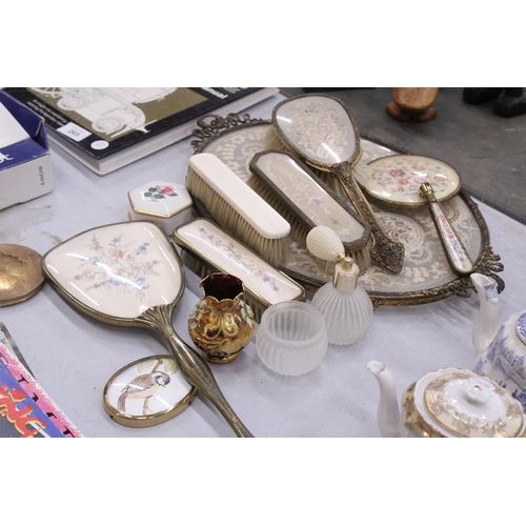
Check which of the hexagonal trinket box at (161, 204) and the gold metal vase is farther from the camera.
The hexagonal trinket box

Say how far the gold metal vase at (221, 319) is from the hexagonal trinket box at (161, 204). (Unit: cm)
20.1cm

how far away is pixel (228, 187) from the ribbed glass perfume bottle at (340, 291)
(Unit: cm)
16.9cm

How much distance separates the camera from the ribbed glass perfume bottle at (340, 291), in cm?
91.4cm

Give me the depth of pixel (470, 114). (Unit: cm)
136.0cm

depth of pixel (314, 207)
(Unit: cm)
98.9cm

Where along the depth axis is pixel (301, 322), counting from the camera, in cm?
91.1cm

